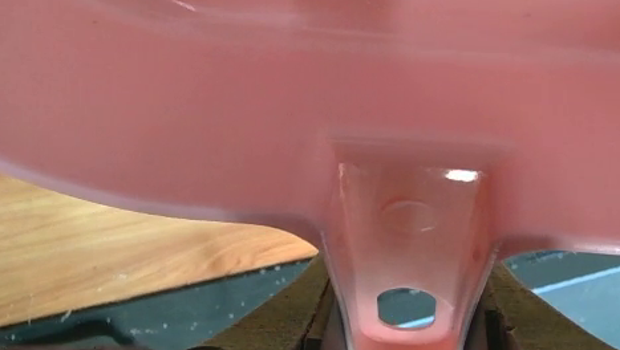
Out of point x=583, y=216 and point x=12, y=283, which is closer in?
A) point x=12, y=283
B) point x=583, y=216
B
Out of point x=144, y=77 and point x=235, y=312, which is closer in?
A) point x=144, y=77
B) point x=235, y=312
A
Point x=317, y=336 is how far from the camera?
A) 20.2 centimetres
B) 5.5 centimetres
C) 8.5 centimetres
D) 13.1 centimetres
C
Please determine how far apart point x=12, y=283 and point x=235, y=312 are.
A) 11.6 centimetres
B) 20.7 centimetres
A
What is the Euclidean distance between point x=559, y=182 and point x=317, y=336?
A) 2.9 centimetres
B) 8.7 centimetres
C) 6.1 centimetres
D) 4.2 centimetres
D
